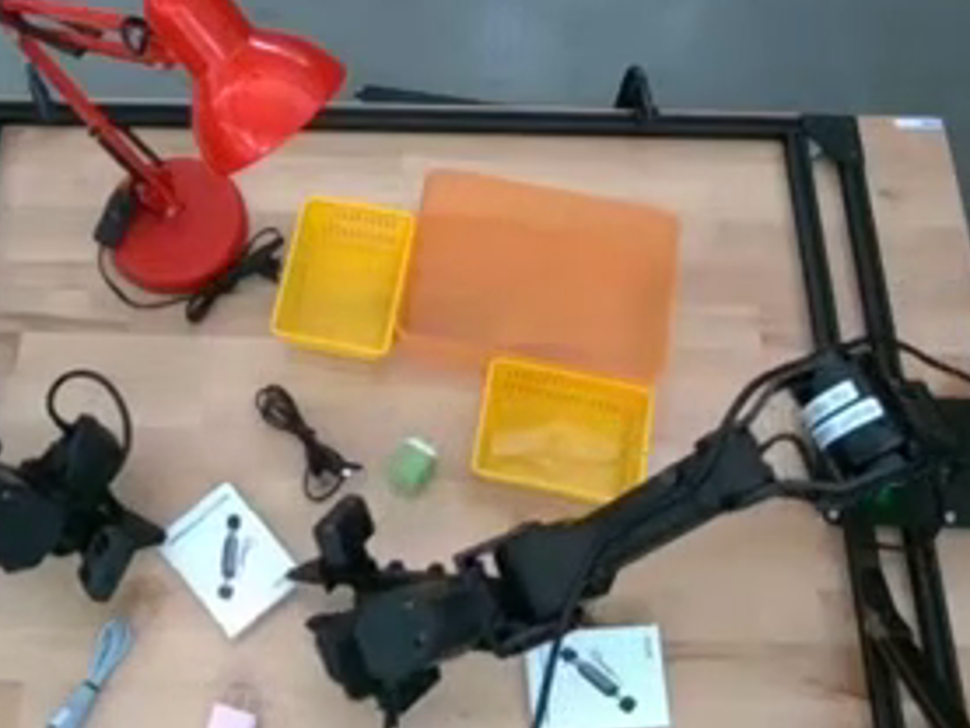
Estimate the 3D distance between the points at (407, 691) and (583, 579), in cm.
22.7
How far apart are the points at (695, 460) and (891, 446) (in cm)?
11.6
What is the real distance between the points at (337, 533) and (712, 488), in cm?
30.3
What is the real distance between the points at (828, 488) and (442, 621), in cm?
26.7
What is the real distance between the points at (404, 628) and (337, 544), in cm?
11.3
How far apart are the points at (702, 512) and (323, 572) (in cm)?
32.6
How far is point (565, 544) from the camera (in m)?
0.789
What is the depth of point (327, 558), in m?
0.886
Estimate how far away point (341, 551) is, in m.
0.882
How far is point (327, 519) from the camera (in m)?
0.891
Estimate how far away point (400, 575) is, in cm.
90.1
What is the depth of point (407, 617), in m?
0.785
